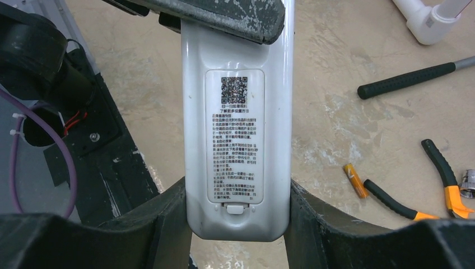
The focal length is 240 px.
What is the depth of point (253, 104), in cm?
10.1
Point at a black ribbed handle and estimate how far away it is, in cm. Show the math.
Location: (381, 87)
Edge pixels: (358, 94), (455, 67)
Size in pixels = √((455 − 358)² + (94 − 67)²) = 101 px
True size ≈ 13.1 cm
Distance from the camera = focal length × true size ÷ size in pixels = 240 × 13.1 ÷ 101 = 31.1 cm
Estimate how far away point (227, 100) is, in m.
0.10
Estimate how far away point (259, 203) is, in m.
0.11
